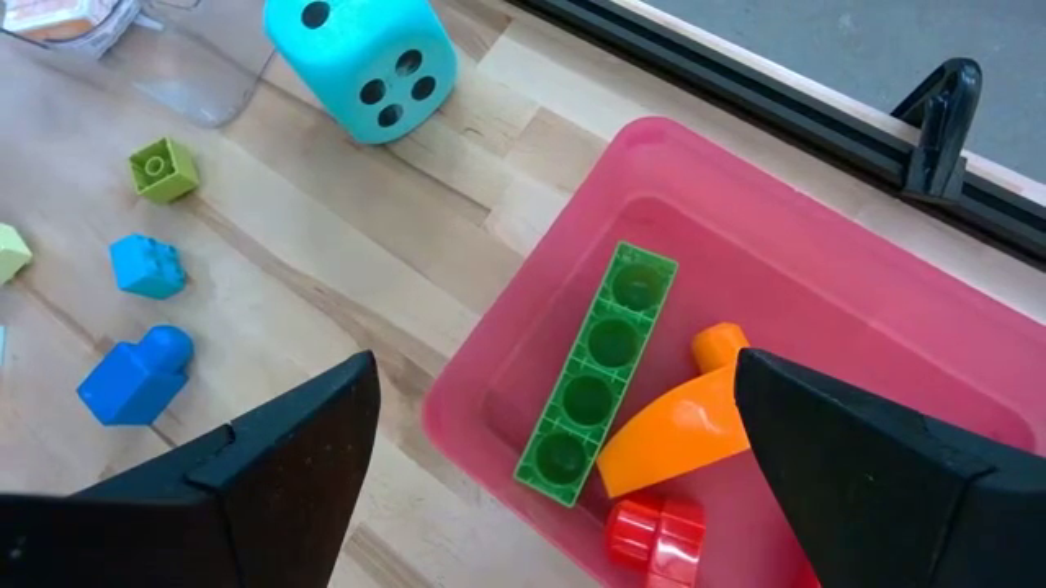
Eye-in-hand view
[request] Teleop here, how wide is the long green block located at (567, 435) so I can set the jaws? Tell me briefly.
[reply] The long green block located at (567, 435): about 0.031 metres.
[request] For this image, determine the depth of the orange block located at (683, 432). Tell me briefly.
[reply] 0.245 metres or so.
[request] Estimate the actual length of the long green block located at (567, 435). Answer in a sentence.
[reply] I'd guess 0.125 metres.
